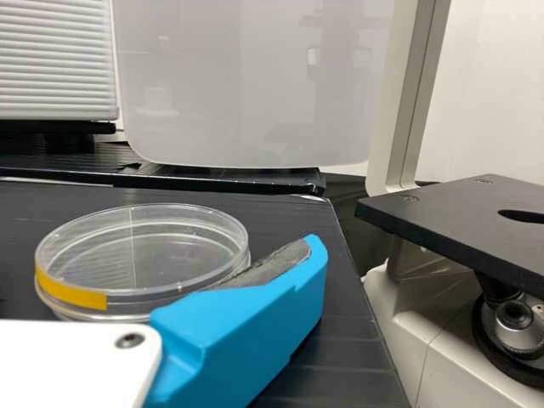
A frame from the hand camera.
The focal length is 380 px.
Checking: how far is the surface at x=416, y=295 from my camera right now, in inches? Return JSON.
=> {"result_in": 12.1}
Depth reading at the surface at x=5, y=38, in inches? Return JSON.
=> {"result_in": 19.6}
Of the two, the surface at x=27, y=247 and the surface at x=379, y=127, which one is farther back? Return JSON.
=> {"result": "surface at x=379, y=127"}
